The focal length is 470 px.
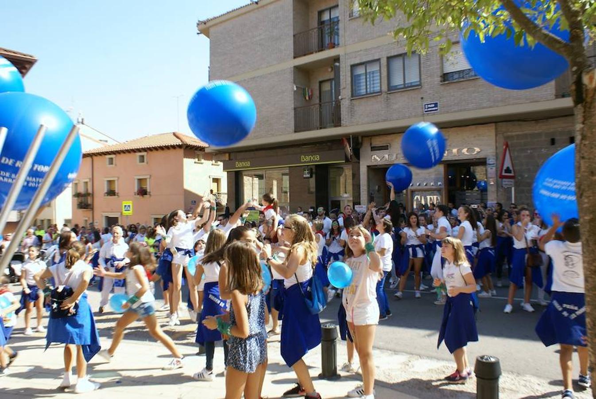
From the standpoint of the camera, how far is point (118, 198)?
34125 millimetres

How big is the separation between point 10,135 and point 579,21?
3895 mm

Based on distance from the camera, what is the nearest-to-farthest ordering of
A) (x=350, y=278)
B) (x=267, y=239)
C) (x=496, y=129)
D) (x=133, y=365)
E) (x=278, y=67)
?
(x=350, y=278), (x=133, y=365), (x=267, y=239), (x=496, y=129), (x=278, y=67)

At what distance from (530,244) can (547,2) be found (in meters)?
4.57

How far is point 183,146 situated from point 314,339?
2768cm

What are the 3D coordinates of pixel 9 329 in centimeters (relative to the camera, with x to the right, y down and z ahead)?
(-345, 155, 566)

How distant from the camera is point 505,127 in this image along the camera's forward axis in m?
15.1

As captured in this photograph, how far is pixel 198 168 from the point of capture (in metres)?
32.2

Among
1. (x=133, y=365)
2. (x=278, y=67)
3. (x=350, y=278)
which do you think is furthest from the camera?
(x=278, y=67)

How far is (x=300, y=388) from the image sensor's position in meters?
4.72

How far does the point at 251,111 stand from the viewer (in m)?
6.19

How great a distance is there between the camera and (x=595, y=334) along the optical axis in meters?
2.70

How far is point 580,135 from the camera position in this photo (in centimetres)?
274

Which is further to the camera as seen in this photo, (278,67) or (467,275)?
(278,67)

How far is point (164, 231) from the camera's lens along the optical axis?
27.0ft

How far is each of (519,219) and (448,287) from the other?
524 cm

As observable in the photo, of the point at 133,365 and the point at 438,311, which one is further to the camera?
the point at 438,311

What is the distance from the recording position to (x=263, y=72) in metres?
21.4

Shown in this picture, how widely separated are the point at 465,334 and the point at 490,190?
37.8 ft

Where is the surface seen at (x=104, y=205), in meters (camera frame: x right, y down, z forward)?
(-14.31, 0.47, 34.97)

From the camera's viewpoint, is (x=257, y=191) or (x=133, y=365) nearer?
(x=133, y=365)

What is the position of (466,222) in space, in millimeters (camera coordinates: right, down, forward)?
(2881, 389, 8070)

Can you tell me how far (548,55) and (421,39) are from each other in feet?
4.73
